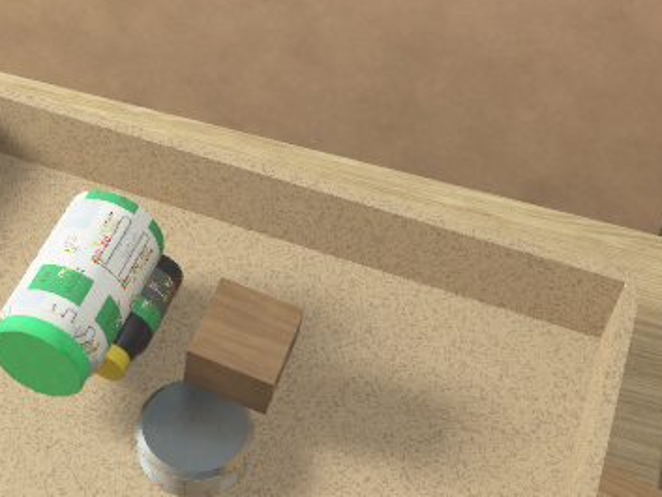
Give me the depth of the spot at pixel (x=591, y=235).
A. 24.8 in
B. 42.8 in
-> B.
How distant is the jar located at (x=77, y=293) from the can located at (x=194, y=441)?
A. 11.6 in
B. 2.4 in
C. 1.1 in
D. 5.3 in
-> D.
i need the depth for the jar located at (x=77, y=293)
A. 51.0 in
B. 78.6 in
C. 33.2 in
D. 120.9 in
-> C.
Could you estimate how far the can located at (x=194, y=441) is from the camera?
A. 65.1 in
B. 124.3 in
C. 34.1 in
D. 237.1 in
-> C.
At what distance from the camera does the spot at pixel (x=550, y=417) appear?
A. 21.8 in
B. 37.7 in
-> B.
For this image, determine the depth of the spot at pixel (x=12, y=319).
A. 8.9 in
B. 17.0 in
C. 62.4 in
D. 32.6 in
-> D.
